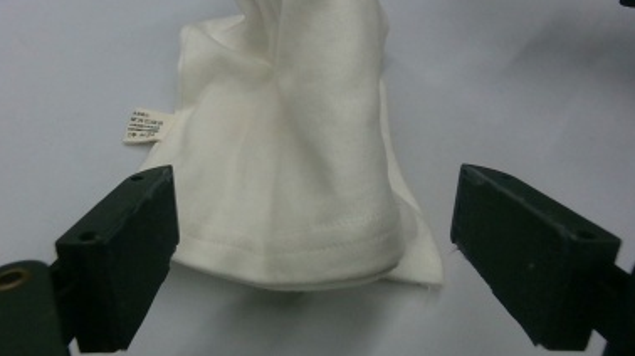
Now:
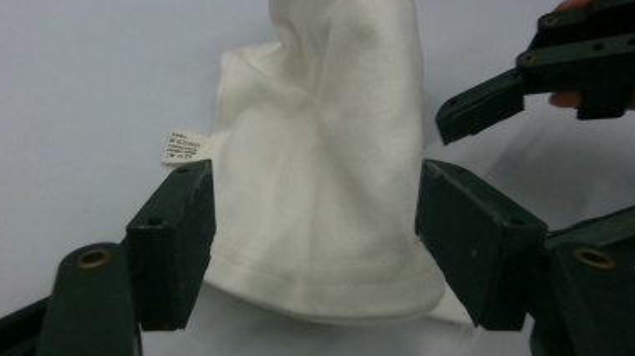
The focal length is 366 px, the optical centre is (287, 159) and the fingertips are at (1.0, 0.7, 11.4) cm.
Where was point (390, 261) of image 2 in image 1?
[347, 223]
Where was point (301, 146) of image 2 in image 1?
[263, 118]
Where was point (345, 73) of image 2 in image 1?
[298, 37]
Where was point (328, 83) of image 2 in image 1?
[284, 49]
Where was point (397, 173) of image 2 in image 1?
[351, 135]
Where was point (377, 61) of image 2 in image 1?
[328, 22]
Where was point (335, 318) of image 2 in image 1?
[296, 285]
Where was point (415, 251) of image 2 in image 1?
[372, 212]
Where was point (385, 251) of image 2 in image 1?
[341, 213]
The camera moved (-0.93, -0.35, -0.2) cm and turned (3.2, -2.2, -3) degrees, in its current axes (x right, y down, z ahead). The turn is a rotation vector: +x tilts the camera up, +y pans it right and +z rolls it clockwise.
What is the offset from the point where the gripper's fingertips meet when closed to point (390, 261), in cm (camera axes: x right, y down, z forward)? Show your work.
Same point in image 1: (347, 223)
Lens distortion: small
With the camera's turn undone = (347, 223) rotated by (-3.2, 2.2, 3) degrees = (358, 248)
Parallax in x = 358 − 390 = -32 px
Pixels from centre = 358 − 287 = 71 px
Depth = (focal length × move right − pixels from centre × move ahead) ÷ parallax = (366 × (-0.93) − 71 × (-0.2)) ÷ (-32) = (-340.38 − (-14.2)) ÷ (-32) = -326.18 ÷ (-32) = 10.2 cm
Right of the camera = (x − centre x) × depth ÷ focal length = (390 − 287) × 10.2 ÷ 366 = 2.9 cm
Down from the camera = (y − centre y) × depth ÷ focal length = (261 − 159) × 10.2 ÷ 366 = 2.8 cm
Offset = (right, down, depth) − fingertips = (2.9, 2.8, 10.2) − (1.0, 0.7, 11.4) = (1.9, 2.1, -1.2) cm
Would the fingertips close on that exact spot? maybe
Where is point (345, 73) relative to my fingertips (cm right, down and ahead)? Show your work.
Same point in image 1: (298, 37)
Lens distortion: small
With the camera's turn undone = (298, 37) rotated by (-3.2, 2.2, 3) degrees = (318, 60)
Parallax in x = 318 − 345 = -27 px
Pixels from centre = 318 − 287 = 31 px
Depth = (focal length × move right − pixels from centre × move ahead) ÷ parallax = (366 × (-0.93) − 31 × (-0.2)) ÷ (-27) = (-340.38 − (-6.2)) ÷ (-27) = -334.18 ÷ (-27) = 12.4 cm
Right of the camera = (x − centre x) × depth ÷ focal length = (345 − 287) × 12.4 ÷ 366 = 2.0 cm
Down from the camera = (y − centre y) × depth ÷ focal length = (73 − 159) × 12.4 ÷ 366 = -2.9 cm
Offset = (right, down, depth) − fingertips = (2.0, -2.9, 12.4) − (1.0, 0.7, 11.4) = (1.0, -3.6, 1.0) cm
Would the fingertips close on that exact spot? no
